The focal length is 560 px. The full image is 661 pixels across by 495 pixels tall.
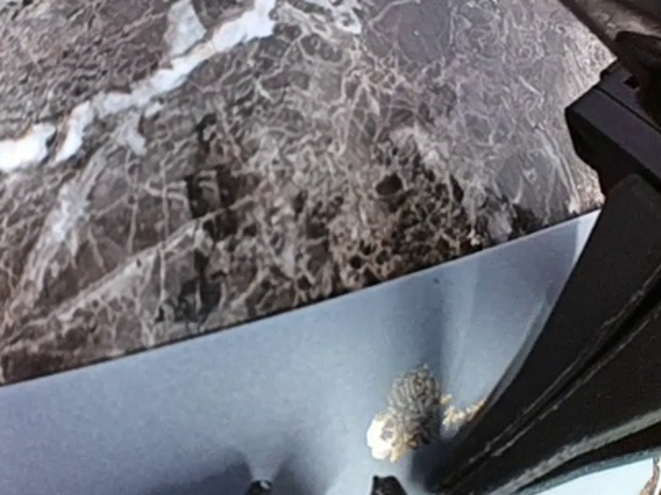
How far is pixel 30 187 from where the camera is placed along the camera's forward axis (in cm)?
8.5

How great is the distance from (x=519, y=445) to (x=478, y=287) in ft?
0.155

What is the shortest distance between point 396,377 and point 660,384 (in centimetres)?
5.6

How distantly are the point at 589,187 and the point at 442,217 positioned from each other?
77mm

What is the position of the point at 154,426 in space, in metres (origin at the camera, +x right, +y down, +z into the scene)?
(-0.030, 0.032, 0.091)

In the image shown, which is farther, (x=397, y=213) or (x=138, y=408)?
(x=397, y=213)

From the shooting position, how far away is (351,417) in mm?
113

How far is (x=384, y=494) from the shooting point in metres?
0.087

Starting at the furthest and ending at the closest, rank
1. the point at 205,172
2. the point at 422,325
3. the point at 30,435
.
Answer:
the point at 422,325, the point at 205,172, the point at 30,435

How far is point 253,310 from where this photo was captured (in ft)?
0.346

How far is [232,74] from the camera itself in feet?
0.358

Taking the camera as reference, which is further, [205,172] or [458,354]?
[458,354]

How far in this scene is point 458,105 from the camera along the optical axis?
146 mm

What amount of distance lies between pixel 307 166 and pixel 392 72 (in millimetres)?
38

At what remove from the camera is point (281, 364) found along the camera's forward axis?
10.6 cm

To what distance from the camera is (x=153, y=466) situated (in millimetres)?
90

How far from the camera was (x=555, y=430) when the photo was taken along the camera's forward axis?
0.097 metres

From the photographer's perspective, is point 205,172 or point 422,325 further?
point 422,325

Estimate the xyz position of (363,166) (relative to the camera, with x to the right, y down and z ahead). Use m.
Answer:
(0.007, -0.018, 0.125)

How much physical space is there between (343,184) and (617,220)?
5.7 cm

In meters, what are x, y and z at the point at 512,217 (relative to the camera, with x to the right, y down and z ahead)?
(0.051, -0.008, 0.152)

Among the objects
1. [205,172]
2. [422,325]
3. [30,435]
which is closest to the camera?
[30,435]

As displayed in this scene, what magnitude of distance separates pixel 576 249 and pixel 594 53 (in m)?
0.089
